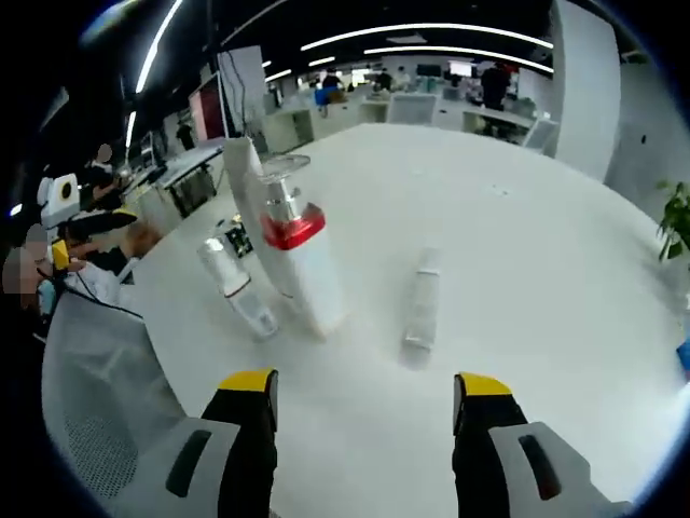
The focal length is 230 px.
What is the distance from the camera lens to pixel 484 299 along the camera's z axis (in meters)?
0.228

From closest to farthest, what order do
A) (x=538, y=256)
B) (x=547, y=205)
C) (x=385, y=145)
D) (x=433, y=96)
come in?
(x=538, y=256), (x=547, y=205), (x=385, y=145), (x=433, y=96)

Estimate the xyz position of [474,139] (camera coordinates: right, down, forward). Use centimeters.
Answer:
(45.4, -50.4, 70.4)

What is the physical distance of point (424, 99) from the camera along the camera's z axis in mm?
1365

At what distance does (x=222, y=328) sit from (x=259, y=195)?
187 millimetres

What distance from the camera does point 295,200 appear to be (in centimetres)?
12.6

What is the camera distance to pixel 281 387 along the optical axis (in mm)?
183

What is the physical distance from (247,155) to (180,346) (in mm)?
257

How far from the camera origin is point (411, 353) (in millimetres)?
198

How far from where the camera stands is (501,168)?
487 millimetres

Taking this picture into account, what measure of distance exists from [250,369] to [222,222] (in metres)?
0.350

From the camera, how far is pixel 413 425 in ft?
0.494

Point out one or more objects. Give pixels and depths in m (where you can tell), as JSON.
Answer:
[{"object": "clear tube", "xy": [422, 308]}, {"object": "big round white table", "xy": [518, 248], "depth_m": 0.276}]

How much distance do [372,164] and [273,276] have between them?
0.437 meters

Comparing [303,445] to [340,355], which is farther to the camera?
[340,355]

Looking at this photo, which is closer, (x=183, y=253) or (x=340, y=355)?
(x=340, y=355)

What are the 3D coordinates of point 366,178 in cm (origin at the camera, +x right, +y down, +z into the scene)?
(1.6, -19.5, 46.8)

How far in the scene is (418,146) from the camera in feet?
2.065
